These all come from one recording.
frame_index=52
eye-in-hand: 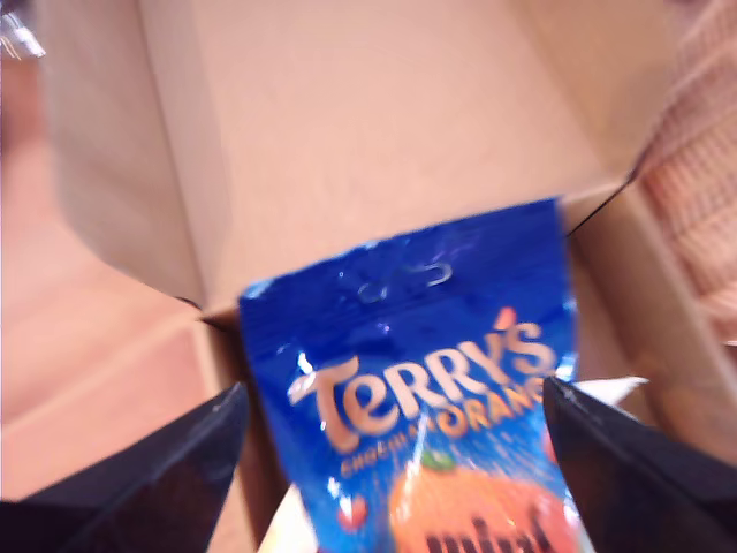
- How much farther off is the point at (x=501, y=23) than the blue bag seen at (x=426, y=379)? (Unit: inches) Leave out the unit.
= 4.3
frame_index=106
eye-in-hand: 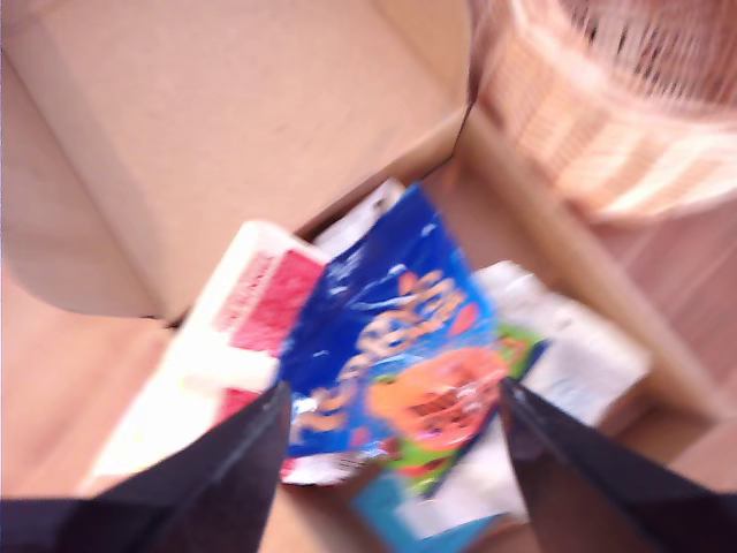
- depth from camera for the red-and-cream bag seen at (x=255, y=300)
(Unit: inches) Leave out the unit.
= 8.5
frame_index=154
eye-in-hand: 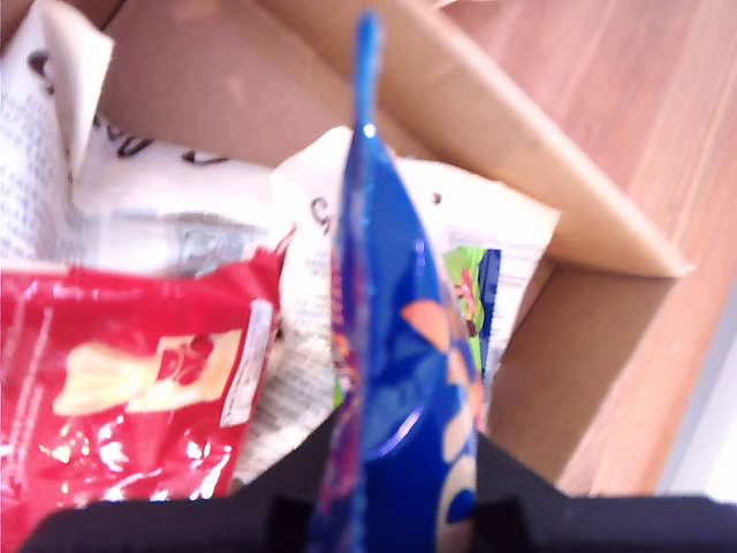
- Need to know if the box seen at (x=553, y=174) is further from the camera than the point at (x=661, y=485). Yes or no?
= No.
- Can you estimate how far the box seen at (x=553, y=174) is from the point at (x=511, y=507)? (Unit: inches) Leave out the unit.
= 5.9
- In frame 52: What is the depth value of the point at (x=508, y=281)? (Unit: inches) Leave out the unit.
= 7.0
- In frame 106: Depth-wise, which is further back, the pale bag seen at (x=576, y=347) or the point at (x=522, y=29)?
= pale bag seen at (x=576, y=347)
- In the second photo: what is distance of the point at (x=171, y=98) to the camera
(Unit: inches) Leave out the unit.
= 11.6
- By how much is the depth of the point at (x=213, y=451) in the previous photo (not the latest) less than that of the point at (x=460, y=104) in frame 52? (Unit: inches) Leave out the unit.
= 6.8
